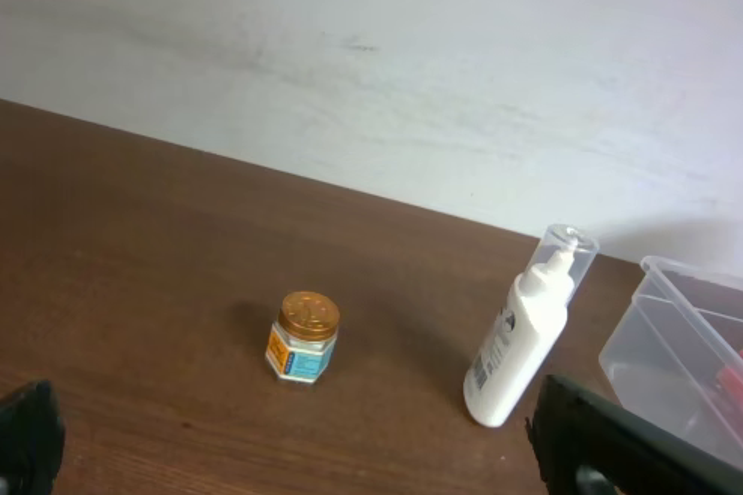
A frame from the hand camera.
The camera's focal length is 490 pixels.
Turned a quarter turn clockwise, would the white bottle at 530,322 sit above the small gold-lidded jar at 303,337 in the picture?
No.
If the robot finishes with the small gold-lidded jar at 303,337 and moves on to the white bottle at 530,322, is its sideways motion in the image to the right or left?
Right.
